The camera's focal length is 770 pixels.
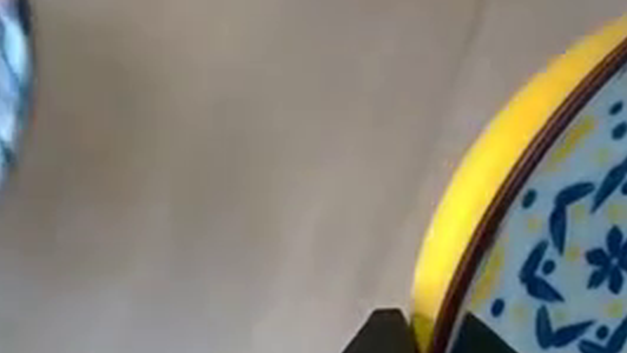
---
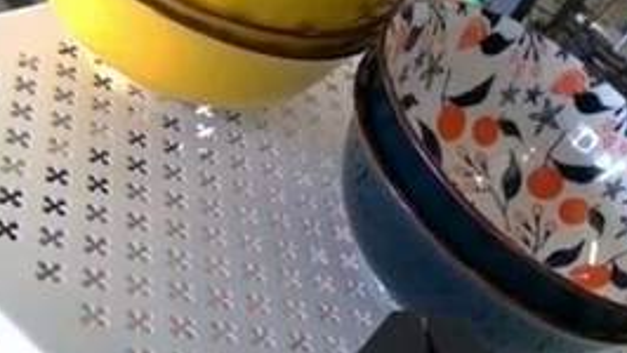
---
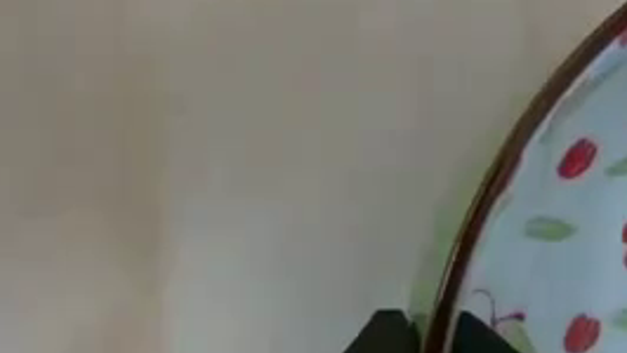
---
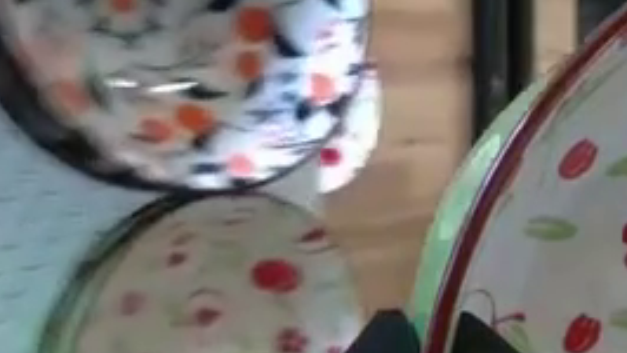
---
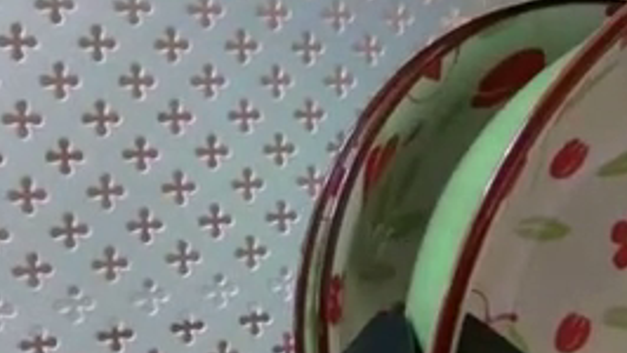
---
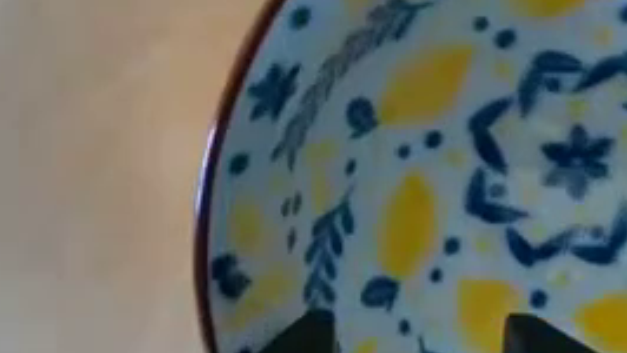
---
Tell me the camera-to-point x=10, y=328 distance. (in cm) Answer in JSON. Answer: {"value_cm": 13.4}
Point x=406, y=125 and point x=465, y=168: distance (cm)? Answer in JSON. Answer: {"value_cm": 1.5}
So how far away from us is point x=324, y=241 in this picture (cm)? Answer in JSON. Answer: {"value_cm": 12.3}
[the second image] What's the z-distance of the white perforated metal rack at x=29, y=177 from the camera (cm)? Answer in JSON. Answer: {"value_cm": 21.3}
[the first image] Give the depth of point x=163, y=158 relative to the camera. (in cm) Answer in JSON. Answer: {"value_cm": 22.0}
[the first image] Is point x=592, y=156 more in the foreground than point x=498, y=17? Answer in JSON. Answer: {"value": true}
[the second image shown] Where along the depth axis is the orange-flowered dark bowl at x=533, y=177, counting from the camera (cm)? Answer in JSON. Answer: {"value_cm": 26.8}
